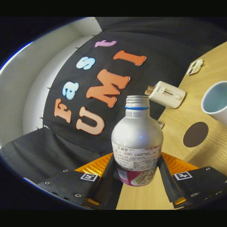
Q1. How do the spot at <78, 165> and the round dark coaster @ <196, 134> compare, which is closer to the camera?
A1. the round dark coaster @ <196, 134>

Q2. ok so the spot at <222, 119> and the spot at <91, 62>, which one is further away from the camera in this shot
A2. the spot at <91, 62>

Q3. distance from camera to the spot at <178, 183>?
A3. 5.0 centimeters

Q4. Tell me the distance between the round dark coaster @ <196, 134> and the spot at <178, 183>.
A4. 24.3 centimeters

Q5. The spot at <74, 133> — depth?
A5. 109.9 centimeters

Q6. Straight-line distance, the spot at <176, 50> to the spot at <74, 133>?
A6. 141.0 centimeters

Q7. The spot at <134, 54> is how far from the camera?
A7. 74.8 centimeters

